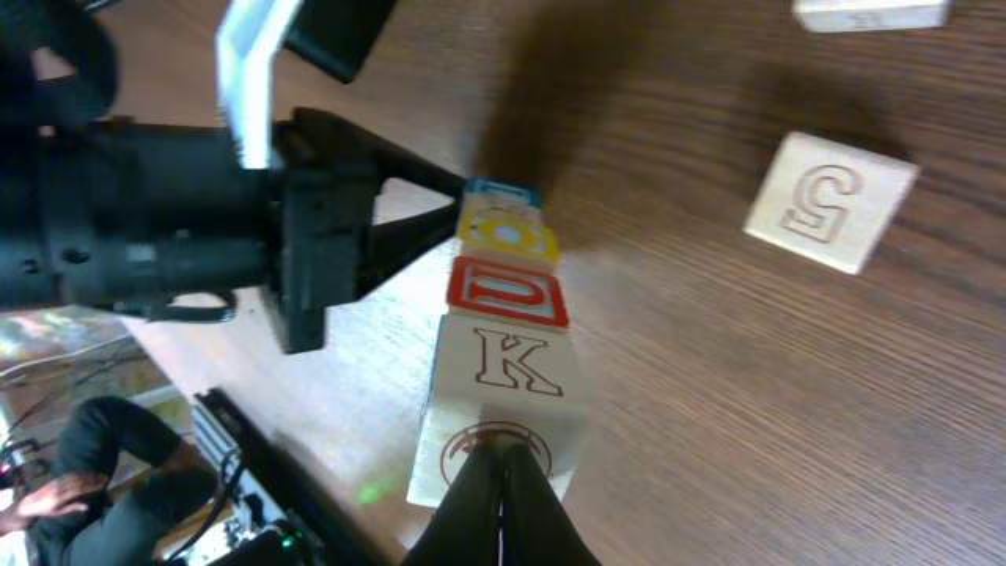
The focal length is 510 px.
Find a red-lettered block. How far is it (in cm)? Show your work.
Pixel: (497, 291)
Edges: (449, 282), (564, 304)
Span in pixels = sqrt((564 - 449)^2 + (304 - 282)^2) = 117 px
Physical span ≈ 2.9 cm
Depth = focal length * physical span / span in pixels = 510 * 2.9 / 117 = 12.6 cm
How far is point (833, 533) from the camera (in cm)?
17.5
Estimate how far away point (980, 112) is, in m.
0.134
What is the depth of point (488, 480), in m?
0.076
